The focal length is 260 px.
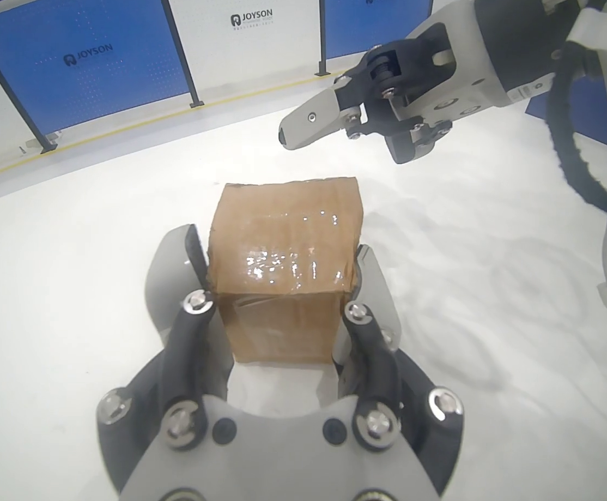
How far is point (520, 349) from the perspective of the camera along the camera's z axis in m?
0.164

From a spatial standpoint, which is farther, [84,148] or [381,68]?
[84,148]

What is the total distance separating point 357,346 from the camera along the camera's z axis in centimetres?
8.5

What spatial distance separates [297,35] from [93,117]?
2.139m

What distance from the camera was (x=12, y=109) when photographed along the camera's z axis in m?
1.881

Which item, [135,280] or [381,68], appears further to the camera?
[135,280]

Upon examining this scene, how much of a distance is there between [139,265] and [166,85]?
9.315ft

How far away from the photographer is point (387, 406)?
6.7 cm

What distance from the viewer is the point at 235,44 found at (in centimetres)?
237.2

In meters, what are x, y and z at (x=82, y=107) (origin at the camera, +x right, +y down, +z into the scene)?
(-1.993, -1.299, 2.110)

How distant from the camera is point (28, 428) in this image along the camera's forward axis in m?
0.138

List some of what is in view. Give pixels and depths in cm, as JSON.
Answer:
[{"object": "carton", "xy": [286, 219], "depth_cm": 12.5}]

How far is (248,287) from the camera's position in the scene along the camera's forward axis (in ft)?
0.355

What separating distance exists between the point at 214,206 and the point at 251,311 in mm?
205

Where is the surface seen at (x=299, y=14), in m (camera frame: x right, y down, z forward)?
(-0.034, -2.279, 2.417)

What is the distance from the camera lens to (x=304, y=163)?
0.340 metres

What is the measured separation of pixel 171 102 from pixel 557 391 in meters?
3.116

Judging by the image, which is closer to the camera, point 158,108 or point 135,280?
point 135,280
